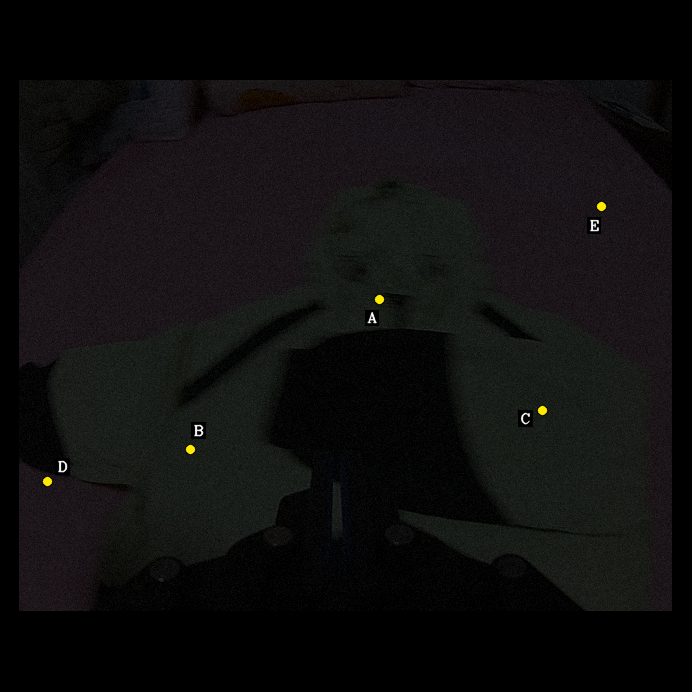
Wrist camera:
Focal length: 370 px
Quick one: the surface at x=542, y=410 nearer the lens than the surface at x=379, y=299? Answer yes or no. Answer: Yes
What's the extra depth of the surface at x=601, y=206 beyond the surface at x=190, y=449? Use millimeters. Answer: 194
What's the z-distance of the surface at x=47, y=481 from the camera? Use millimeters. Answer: 342
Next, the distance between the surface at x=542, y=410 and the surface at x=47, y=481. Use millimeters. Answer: 613
